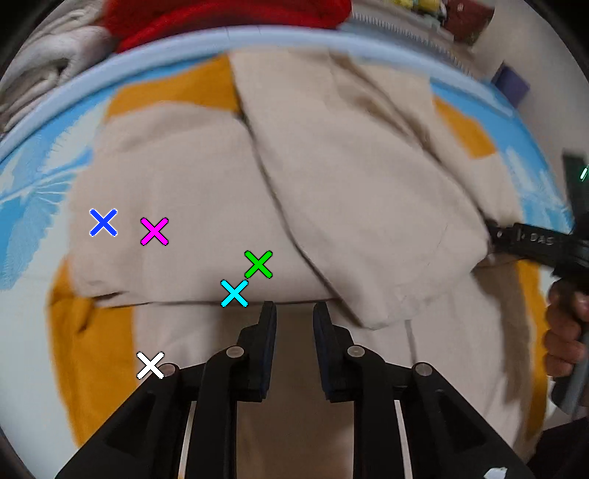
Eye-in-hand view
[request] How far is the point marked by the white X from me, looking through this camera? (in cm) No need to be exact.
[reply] 13 centimetres.
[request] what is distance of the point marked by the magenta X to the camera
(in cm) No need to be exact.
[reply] 14 centimetres.
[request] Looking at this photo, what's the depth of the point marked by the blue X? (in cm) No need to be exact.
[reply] 13 centimetres.
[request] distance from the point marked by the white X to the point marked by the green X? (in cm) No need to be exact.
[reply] 12 centimetres.
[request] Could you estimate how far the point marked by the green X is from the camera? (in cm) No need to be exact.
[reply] 15 centimetres.
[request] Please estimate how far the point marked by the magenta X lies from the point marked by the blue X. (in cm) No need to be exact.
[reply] 5 centimetres.
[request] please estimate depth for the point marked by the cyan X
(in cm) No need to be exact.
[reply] 15 centimetres.
